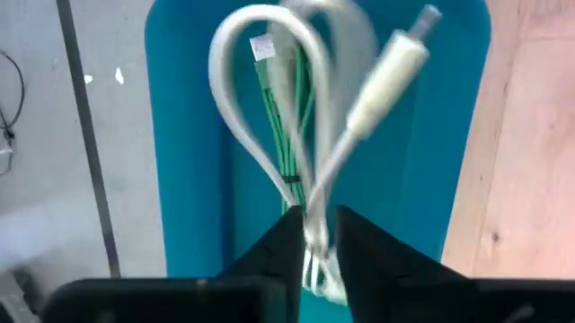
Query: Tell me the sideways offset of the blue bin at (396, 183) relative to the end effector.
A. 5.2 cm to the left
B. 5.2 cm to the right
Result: B.
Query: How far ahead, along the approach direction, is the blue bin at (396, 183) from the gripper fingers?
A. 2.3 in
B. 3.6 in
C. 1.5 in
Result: A.
